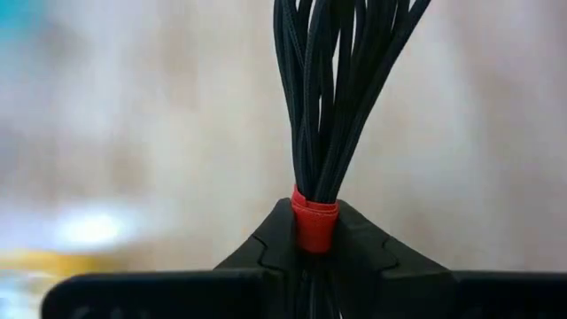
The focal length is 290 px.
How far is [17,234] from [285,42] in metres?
0.288

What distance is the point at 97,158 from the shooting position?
0.224 m

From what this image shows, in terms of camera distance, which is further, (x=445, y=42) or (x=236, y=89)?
(x=236, y=89)

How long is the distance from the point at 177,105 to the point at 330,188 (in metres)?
0.160

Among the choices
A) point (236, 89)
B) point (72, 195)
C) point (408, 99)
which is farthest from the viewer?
point (72, 195)

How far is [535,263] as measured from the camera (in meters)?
0.137

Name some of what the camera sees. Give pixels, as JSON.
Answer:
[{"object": "black cable coil", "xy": [341, 89]}, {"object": "red tie", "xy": [314, 222]}]

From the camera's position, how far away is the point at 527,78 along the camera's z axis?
0.487 ft

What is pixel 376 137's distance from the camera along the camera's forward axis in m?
0.166

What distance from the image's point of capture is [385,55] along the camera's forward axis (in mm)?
82

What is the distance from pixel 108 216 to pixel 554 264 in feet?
0.892

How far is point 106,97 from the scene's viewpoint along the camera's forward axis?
230 millimetres

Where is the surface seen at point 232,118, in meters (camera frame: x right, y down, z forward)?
(-0.036, -0.030, 0.195)

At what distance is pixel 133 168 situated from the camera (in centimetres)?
21.3

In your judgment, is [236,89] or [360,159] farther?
[236,89]

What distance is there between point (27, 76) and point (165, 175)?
184 mm

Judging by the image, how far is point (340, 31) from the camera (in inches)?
3.25

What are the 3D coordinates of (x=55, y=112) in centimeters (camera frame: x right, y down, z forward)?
(-19.9, -4.3, 24.4)
